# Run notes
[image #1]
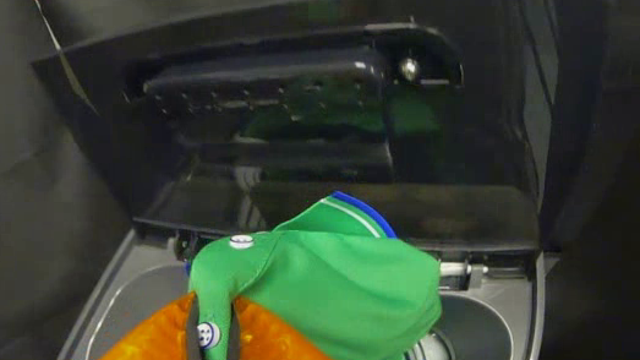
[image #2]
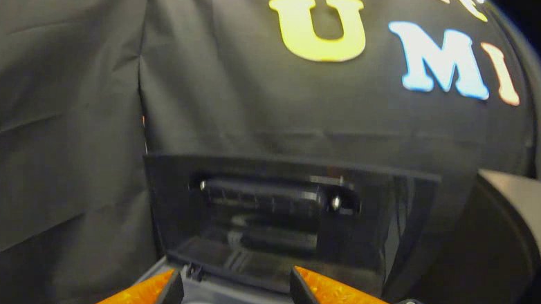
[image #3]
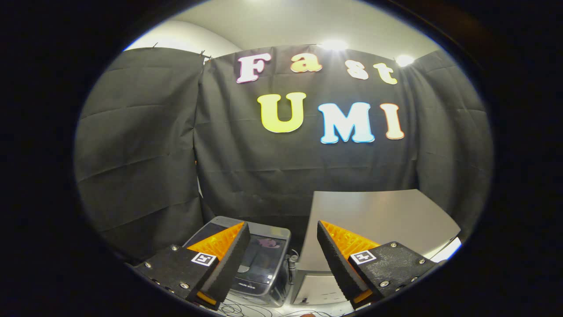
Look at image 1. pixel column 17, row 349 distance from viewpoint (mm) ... 607
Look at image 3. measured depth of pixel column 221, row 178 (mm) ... 850
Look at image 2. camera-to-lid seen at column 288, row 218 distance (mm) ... 249
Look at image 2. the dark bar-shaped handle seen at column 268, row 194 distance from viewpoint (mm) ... 238
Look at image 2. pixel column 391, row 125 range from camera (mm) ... 672
